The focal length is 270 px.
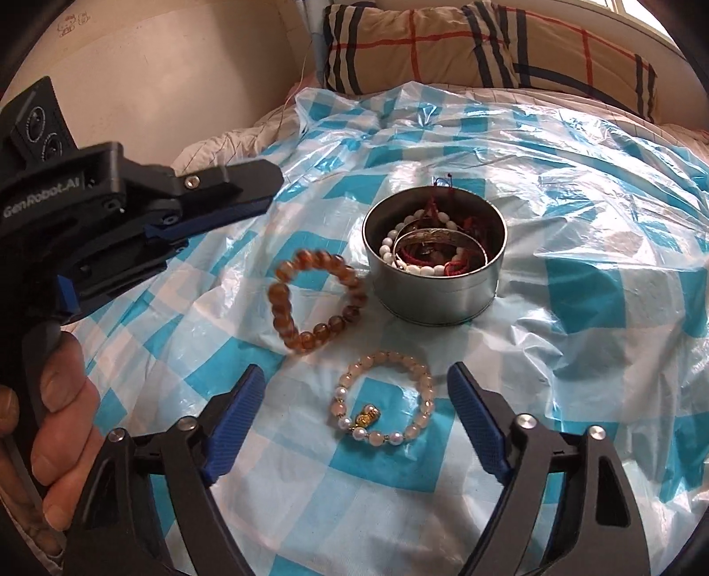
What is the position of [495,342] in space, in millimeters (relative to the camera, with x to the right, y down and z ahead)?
(83, 27, 146)

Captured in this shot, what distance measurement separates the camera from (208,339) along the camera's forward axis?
0.616 ft

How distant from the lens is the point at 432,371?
0.15 m

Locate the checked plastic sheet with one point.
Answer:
[598, 288]

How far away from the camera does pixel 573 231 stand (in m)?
0.16

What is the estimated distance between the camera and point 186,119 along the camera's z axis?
614mm

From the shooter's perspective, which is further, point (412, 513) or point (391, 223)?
point (391, 223)

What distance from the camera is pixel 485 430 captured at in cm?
7.3

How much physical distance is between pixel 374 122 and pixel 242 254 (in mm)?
495

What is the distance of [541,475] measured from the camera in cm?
4.7

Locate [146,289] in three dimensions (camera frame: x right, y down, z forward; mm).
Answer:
(-253, -9, 258)

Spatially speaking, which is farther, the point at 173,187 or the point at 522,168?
the point at 522,168

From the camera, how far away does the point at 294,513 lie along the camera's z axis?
0.326 ft

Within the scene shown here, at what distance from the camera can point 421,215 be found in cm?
20.3

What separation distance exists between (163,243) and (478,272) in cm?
16.6

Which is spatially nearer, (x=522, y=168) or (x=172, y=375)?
(x=172, y=375)

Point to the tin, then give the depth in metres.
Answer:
(437,293), 0.149 metres

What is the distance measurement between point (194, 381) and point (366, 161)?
1.113 ft

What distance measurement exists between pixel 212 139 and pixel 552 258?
785 mm
